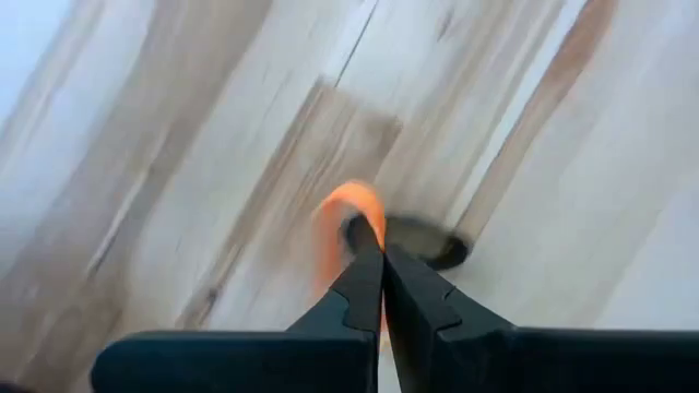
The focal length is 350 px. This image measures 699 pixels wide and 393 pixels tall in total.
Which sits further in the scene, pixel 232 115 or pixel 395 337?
pixel 232 115

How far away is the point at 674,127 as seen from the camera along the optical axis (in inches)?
7.06

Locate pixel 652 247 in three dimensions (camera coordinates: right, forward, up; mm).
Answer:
(157, 182, -25)

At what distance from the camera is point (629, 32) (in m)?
0.173

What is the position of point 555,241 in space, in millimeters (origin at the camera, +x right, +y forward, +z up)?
(102, 176, -21)

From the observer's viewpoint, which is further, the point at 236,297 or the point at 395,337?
the point at 236,297

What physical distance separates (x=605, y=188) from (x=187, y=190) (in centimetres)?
20.1

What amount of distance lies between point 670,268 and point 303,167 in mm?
198

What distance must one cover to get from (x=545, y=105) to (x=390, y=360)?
144mm

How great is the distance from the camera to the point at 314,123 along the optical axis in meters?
0.158

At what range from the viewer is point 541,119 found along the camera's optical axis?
0.560ft

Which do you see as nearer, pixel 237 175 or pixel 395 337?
pixel 395 337

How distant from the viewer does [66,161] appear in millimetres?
147

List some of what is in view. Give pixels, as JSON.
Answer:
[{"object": "orange rubber band", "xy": [362, 198]}]

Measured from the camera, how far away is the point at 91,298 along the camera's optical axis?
5.98 inches

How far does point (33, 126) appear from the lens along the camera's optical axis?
145mm

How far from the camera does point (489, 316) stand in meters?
0.063

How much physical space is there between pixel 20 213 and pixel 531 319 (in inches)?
9.34
